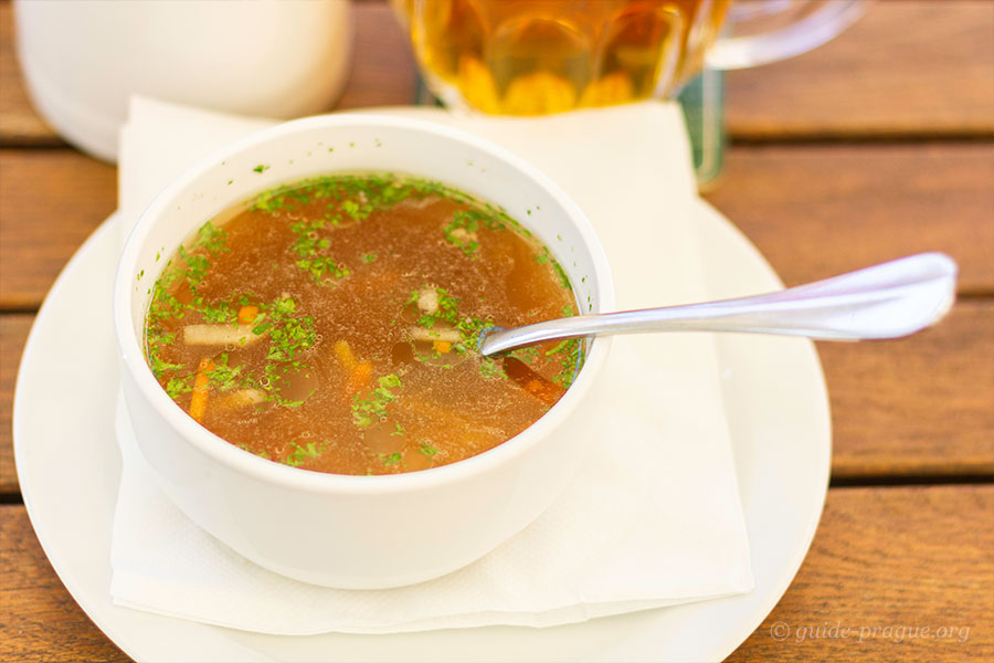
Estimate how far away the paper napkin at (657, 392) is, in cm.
53.2
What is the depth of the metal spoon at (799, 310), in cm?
48.4
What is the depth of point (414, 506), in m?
0.494
